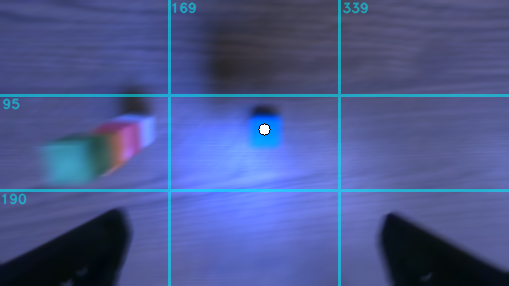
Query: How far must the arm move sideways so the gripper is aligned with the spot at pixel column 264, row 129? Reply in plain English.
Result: Roughly 0.007 metres to the right.
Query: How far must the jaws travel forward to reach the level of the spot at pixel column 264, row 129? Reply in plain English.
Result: 0.137 metres.
